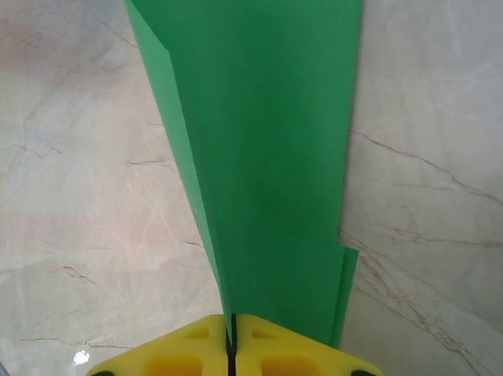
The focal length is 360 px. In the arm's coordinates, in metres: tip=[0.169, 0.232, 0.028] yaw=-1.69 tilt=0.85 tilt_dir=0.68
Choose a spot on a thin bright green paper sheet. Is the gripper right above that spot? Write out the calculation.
Thin bright green paper sheet: at (250, 61)
Going straight down, the gripper lands at: (272, 319)
Error right in the picture ≈ -0.005 m
Error up in the picture ≈ 0.082 m
Picture right, in the arm's axes = (cos(yaw), sin(yaw)) = (cos(-1.69), sin(-1.69)) = (-0.119, -0.993)
Picture up, in the arm's axes = (-sin(yaw), cos(yaw)) = (0.993, -0.119)
Move = error right · picture right + error up · picture up = -0.005 · (-0.119, -0.993) + 0.082 · (0.993, -0.119) = (0.082, -0.005) m
Goal = tip + move = (0.169, 0.232) + (0.082, -0.005) = (0.251, 0.227) m
Length of the move = √(0.082² + (-0.005)²) = 0.082 m
Lined up (within 0.02 m)? 0.082 ≥ 0.02, so no
